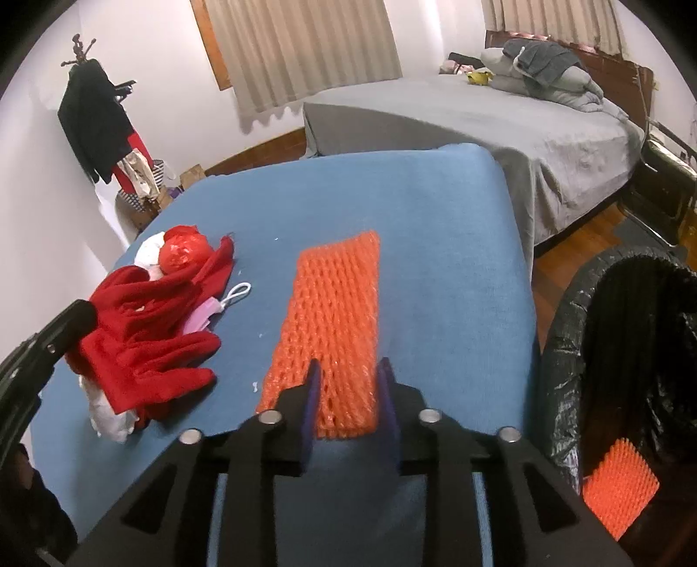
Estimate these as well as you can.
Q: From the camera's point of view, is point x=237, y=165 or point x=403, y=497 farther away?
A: point x=237, y=165
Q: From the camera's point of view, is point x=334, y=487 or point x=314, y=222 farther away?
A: point x=314, y=222
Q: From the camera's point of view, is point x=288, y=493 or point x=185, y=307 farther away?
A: point x=185, y=307
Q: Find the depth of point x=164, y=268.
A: 199 millimetres
